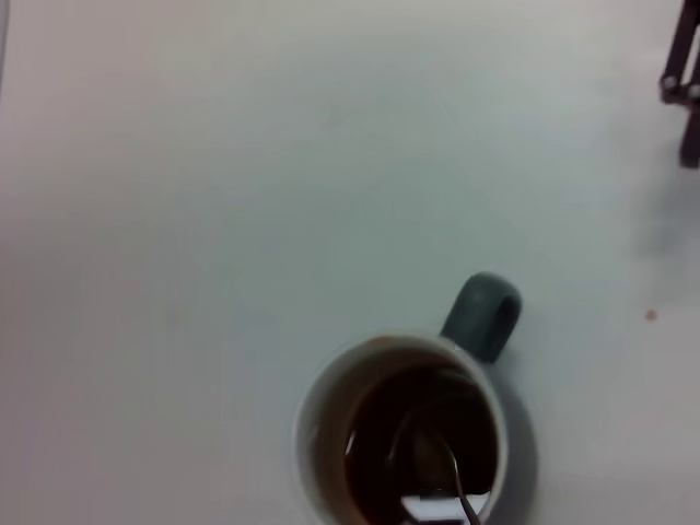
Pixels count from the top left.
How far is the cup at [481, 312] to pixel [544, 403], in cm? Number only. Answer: 7.6
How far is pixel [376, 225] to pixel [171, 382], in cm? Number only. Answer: 14.2
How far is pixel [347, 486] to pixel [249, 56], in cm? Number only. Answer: 26.8
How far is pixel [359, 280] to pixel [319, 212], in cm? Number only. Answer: 4.7
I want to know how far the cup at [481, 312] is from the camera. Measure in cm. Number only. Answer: 25.5
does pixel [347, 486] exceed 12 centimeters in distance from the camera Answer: yep
